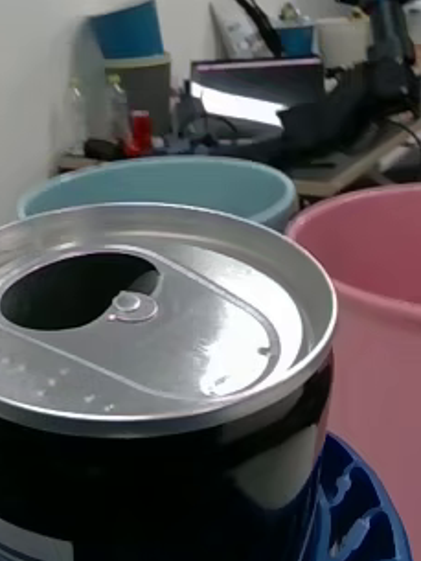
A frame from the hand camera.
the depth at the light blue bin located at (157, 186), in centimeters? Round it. 50 centimetres
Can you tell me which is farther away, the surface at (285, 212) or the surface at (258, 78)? the surface at (258, 78)
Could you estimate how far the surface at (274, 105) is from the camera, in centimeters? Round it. 190 centimetres
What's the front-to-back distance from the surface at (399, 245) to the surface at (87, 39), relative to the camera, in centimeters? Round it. 155 centimetres
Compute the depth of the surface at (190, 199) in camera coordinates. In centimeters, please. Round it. 50 centimetres
